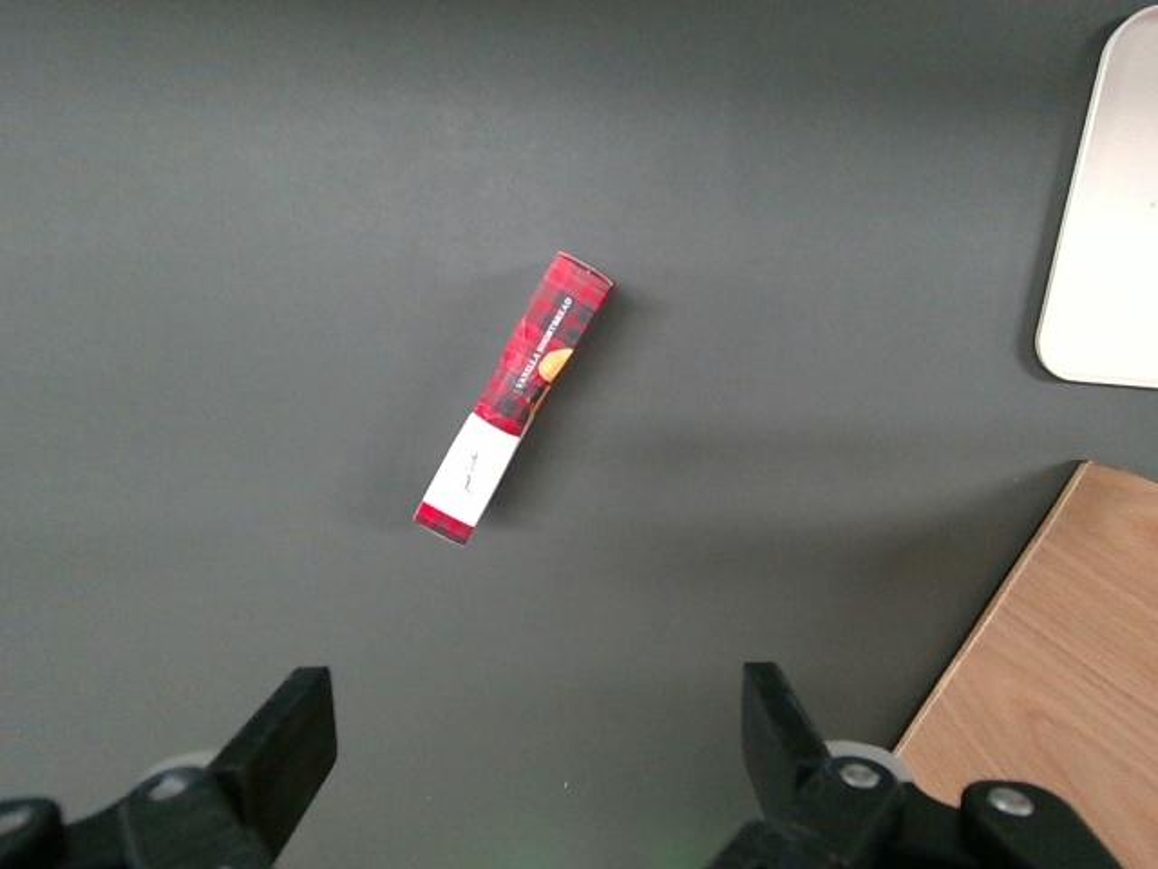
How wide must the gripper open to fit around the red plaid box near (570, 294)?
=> roughly 3.7 centimetres
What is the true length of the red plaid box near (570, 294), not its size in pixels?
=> roughly 21.6 centimetres
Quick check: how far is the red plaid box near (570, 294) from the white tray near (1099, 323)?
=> roughly 42.0 centimetres
